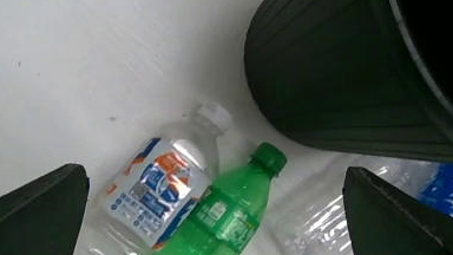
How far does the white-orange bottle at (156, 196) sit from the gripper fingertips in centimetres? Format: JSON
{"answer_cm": 22.5}
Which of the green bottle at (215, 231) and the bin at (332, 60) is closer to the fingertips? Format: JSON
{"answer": "bin"}
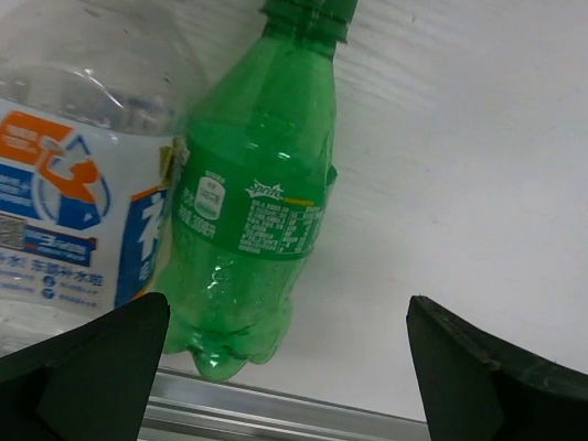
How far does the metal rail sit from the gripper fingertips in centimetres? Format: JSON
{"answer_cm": 16.7}
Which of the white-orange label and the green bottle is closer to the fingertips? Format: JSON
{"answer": "green bottle"}
